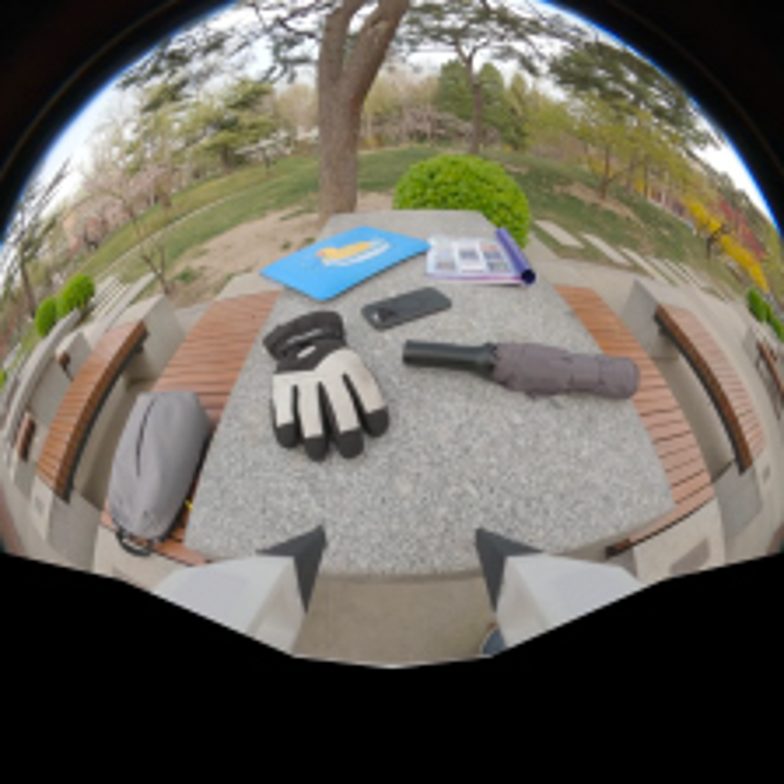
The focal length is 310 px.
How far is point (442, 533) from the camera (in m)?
0.261
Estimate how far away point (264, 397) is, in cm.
39.8
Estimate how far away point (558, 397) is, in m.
0.367
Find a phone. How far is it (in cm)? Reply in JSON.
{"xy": [386, 313], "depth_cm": 50.6}
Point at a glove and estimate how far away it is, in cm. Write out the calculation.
Pixel: (323, 390)
Edges: (274, 404), (370, 372)
Size in the image = √((370 - 274)² + (404 - 372)²) = 101 px
Physical size ≈ 12.0 cm
Depth = focal length · physical size / size in the image = 310 · 12.0 / 101 = 36.8 cm
